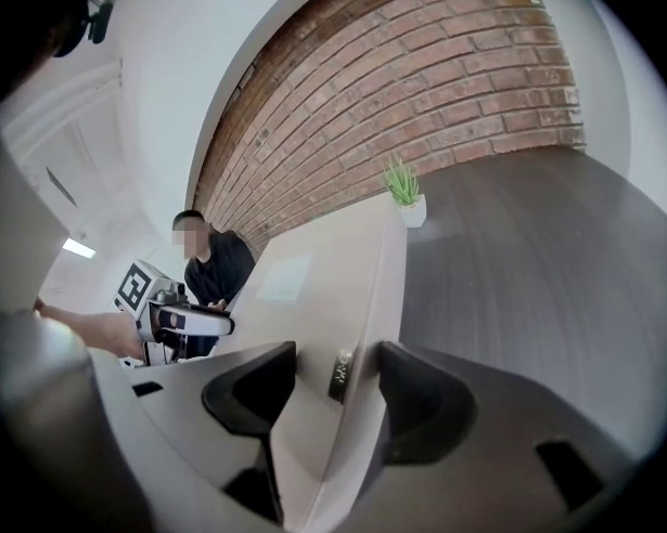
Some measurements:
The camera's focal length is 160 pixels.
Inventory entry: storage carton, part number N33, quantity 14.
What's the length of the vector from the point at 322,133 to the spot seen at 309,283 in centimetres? 60.5cm
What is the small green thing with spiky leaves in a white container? It is a small potted plant.
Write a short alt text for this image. A wide-angle view past black gripper jaws at a pale box-like object on a dark table, with a brick wall and a seated person behind.
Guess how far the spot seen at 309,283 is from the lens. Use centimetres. 12.7cm
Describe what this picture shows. A fisheye camera looks past a gripper's black jaws toward a pale box-like object on a dark wood-grain table, with a potted plant, a brick wall and a person in dark clothes in the background.
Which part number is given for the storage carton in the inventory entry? The part number given is N33.
